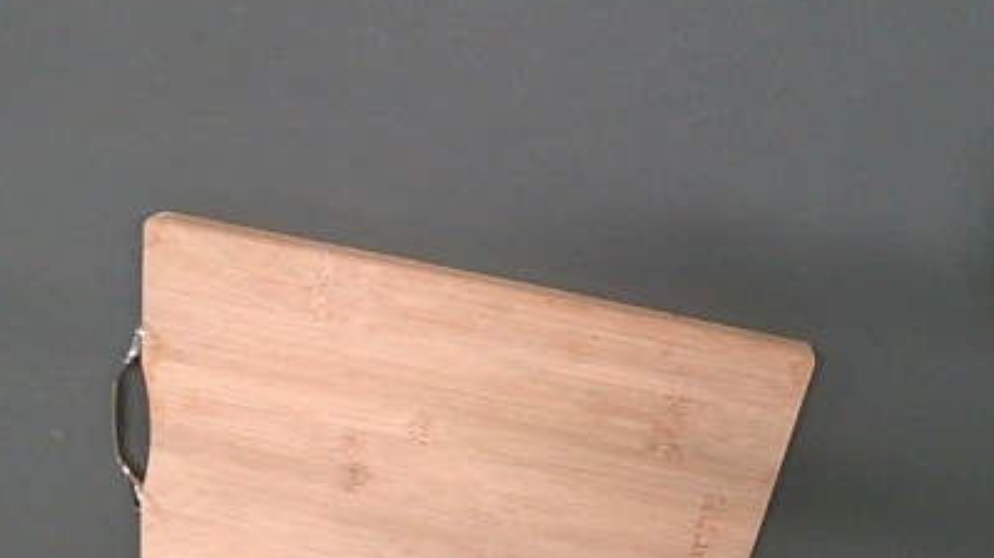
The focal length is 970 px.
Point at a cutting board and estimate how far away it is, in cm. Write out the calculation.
Pixel: (501, 484)
Endpoints: (149, 406), (753, 537)
Size in the image = √((753 − 149)² + (537 − 406)²) = 618 px
True size ≈ 32.5 cm
Depth = focal length × true size ÷ size in the image = 970 × 32.5 ÷ 618 = 51.0 cm
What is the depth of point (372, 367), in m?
0.486
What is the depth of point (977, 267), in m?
0.443
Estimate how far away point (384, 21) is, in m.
0.432
